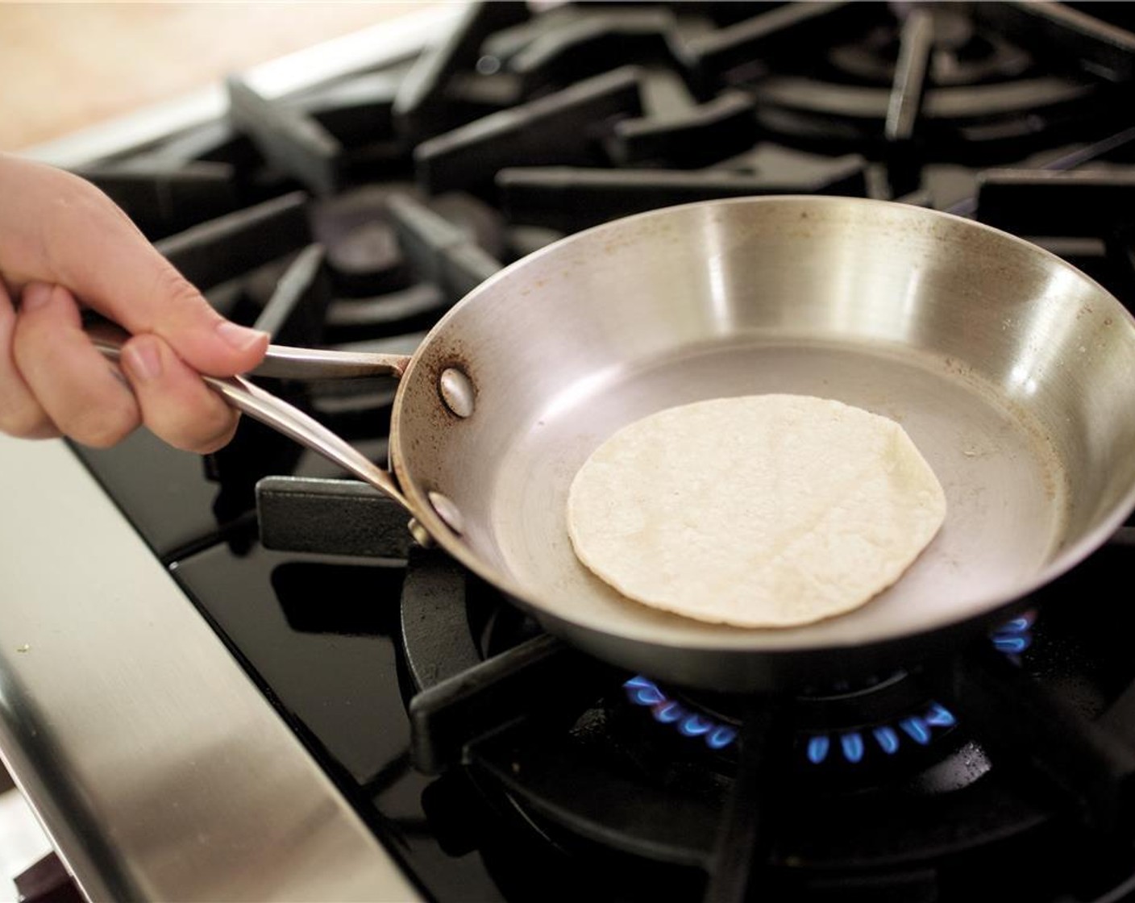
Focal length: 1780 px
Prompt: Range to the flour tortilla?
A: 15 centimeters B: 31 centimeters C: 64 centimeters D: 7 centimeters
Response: C

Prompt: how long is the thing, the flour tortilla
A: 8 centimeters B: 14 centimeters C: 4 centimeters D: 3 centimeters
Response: B

